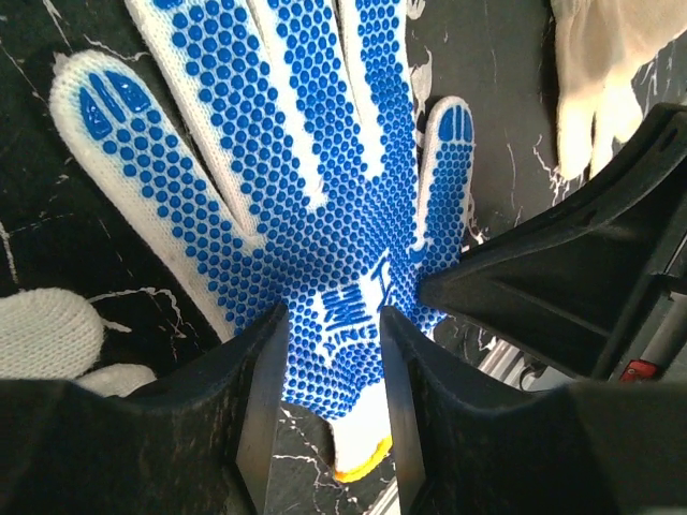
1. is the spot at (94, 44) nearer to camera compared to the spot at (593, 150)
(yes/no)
Yes.
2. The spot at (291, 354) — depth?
15.4 centimeters.
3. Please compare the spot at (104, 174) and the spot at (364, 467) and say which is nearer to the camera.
The spot at (104, 174).
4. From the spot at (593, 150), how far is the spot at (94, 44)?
31.4 centimeters.
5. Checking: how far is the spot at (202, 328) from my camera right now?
13.5 centimeters.
